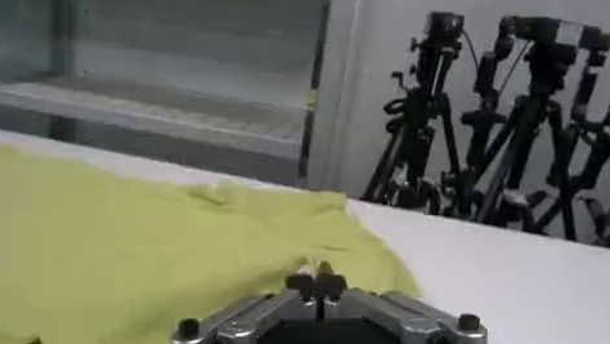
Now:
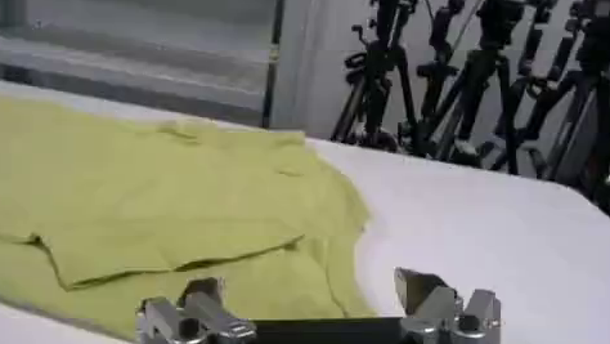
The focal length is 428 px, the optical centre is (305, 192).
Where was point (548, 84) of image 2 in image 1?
[605, 129]
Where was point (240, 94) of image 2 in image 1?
[276, 143]
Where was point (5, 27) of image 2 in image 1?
[55, 77]
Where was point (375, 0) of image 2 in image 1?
[415, 46]
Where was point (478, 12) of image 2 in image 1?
[526, 56]
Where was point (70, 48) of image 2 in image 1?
[112, 97]
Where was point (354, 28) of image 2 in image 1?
[394, 75]
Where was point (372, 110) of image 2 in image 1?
[414, 158]
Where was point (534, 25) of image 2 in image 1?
[588, 68]
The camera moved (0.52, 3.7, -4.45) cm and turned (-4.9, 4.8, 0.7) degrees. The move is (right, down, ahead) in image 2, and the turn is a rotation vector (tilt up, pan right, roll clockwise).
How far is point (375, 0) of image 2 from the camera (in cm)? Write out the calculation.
Match in image 1: (415, 46)
Lens distortion: small
Without the rotation = (415, 46) rotated by (4.9, -4.8, -0.7) degrees = (378, 6)
Shift in y = 6 − 0 = 6 px, too small to triangulate
Depth ≈ 105.7 cm
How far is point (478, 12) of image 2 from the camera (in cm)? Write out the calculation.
Match in image 1: (526, 56)
Lens distortion: small
Without the rotation = (526, 56) rotated by (4.9, -4.8, -0.7) degrees = (487, 18)
Shift in x = 487 − 478 = 9 px, too small to triangulate
Depth ≈ 108.4 cm
